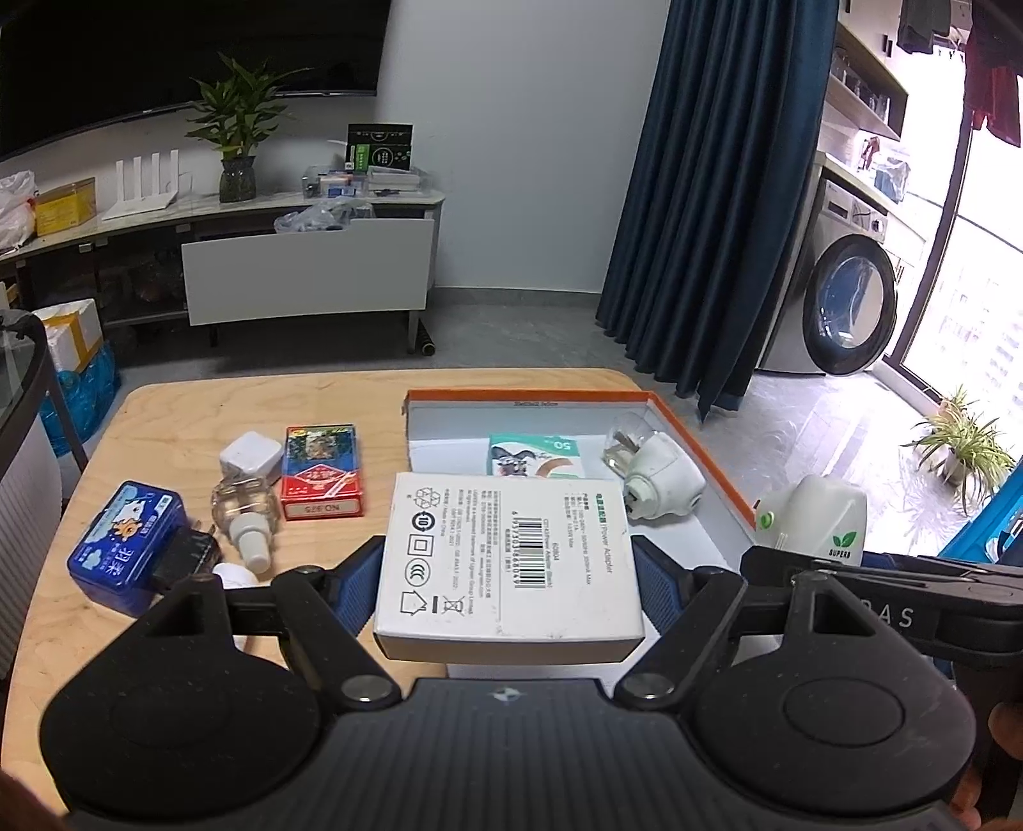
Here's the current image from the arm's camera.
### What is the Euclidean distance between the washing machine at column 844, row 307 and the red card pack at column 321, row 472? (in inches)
around 70.9 inches

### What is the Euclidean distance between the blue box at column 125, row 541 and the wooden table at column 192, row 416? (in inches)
around 7.4 inches

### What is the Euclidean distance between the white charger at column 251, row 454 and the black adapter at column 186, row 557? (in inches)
around 3.8 inches

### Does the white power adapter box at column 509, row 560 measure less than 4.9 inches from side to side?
yes

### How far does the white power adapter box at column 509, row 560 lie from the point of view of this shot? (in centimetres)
around 12.8 centimetres

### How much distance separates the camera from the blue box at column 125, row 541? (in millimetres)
around 220 millimetres

